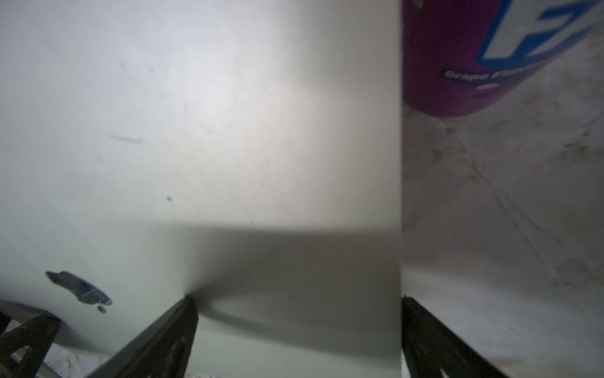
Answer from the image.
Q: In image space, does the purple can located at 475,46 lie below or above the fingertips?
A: above
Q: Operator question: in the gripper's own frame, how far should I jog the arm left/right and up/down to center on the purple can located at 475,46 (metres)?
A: right: 0.054, then up: 0.095
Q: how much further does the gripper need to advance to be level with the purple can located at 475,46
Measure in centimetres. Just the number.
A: 1.4
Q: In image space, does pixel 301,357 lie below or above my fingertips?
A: below
